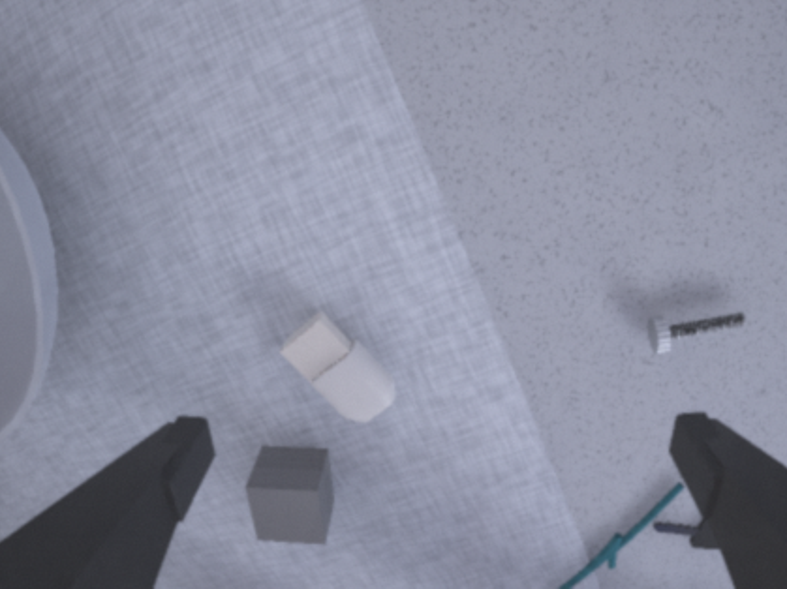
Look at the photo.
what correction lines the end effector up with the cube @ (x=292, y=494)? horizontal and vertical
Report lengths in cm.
That's 5.9cm left and 8.4cm down.
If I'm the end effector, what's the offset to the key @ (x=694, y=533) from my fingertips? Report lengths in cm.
12.7cm right, 14.3cm down and 10.7cm forward in the gripper frame.
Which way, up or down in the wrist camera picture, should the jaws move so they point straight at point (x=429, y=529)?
Down, in its own frame.
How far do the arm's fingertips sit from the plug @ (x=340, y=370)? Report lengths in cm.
Roughly 10.8cm.
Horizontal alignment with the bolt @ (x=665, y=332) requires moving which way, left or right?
Easy: right.
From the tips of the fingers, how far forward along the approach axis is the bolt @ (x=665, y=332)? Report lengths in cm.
Approx. 9.8cm.
